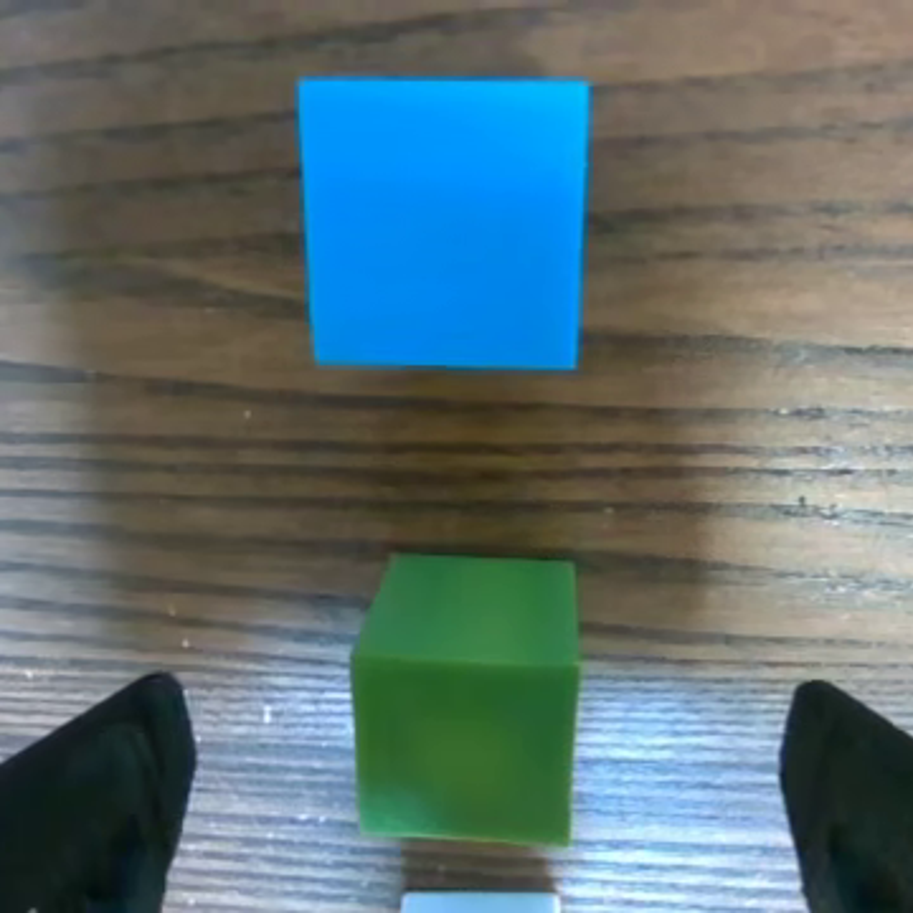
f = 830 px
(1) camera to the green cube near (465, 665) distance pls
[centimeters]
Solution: 9.2
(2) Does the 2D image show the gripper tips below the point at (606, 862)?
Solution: no
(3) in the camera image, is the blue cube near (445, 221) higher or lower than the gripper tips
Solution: higher
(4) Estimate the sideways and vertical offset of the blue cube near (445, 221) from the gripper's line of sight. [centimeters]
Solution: left 0.4 / up 5.8
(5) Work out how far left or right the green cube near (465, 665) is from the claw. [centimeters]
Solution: left 0.2
